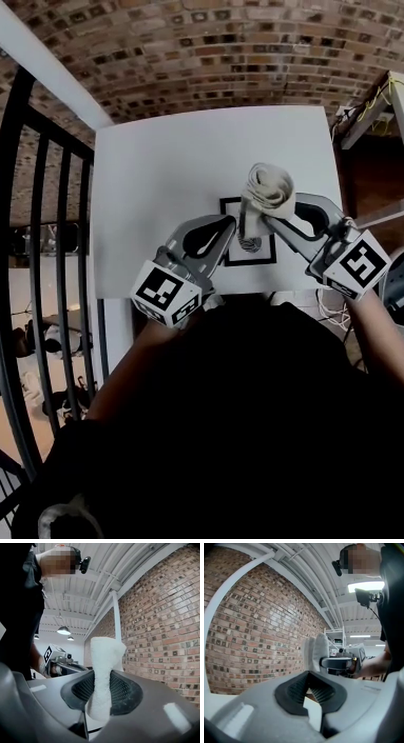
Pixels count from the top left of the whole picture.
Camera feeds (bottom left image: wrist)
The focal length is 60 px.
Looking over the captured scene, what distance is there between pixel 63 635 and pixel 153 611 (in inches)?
187.67

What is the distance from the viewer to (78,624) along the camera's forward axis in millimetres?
3187

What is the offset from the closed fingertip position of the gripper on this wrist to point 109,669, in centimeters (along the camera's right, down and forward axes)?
(1.4, -0.1, -1.2)

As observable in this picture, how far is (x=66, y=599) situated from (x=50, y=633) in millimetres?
3178

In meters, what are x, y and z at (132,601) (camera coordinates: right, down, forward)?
(0.547, -0.712, 0.777)

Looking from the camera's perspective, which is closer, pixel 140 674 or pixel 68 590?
pixel 140 674

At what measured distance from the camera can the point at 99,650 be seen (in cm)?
10.2

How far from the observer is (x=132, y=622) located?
80.9cm

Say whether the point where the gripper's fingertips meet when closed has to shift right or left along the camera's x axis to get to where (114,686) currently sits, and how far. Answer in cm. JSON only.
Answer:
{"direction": "right", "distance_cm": 2.0}

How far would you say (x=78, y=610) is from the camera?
2.146 meters

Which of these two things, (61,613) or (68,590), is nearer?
(68,590)

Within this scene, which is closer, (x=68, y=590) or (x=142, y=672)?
(x=142, y=672)

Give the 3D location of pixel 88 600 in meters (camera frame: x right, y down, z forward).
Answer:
(-0.398, -1.423, 1.705)

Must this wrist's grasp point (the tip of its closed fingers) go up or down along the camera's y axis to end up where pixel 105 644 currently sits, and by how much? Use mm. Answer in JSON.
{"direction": "up", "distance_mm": 45}

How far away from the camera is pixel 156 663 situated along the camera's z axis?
17.78 inches

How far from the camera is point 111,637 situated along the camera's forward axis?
136.1 centimetres

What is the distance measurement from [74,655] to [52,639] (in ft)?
6.384

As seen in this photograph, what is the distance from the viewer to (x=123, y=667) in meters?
0.916

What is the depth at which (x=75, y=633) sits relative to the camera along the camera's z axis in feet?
14.243

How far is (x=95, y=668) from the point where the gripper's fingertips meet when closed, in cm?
1.4

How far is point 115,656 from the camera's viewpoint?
0.340 ft

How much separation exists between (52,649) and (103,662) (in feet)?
0.567

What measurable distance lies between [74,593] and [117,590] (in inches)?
49.36

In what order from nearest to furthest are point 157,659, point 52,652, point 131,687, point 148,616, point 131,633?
point 131,687 < point 52,652 < point 157,659 < point 148,616 < point 131,633

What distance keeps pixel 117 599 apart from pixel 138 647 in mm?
1049

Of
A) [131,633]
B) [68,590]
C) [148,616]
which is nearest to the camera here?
[148,616]

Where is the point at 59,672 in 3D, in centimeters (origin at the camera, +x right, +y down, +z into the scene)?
(-11.6, 8.6, 14.2)
